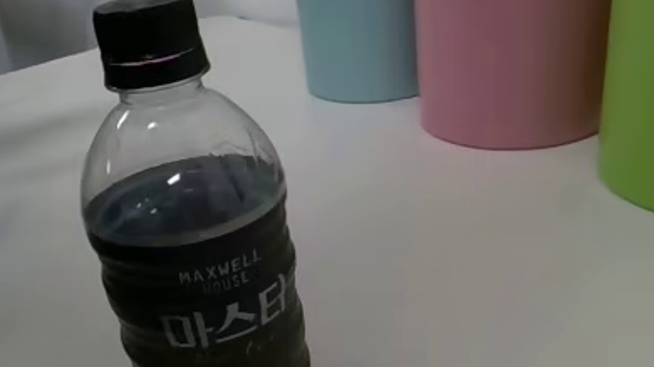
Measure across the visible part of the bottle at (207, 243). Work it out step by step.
Actual size ~ 6.1 cm
Endpoints: (100, 258), (288, 232)
Apparent size = sqrt((288 - 100)**2 + (258 - 232)**2) = 190 px
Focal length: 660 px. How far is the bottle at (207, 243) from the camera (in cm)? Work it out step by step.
Depth = focal length * actual size / apparent size = 660 * 6.1 / 190 = 21.2 cm
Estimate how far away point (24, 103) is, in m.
0.831
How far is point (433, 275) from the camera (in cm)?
37.7
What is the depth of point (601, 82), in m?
0.488
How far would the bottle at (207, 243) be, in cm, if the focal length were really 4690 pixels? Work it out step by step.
Depth = focal length * actual size / apparent size = 4690 * 6.1 / 190 = 150.6 cm
